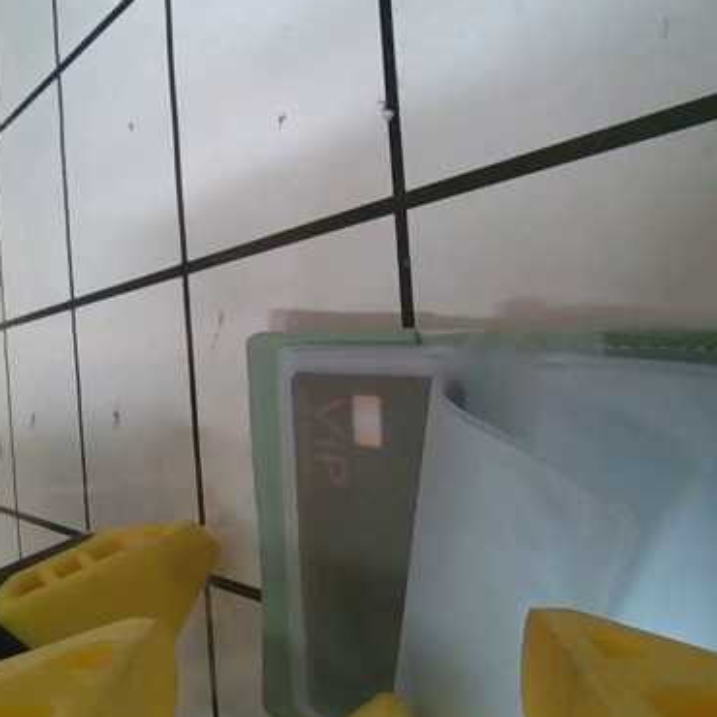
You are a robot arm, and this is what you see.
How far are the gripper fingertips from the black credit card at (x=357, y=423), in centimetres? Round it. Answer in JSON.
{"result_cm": 8}
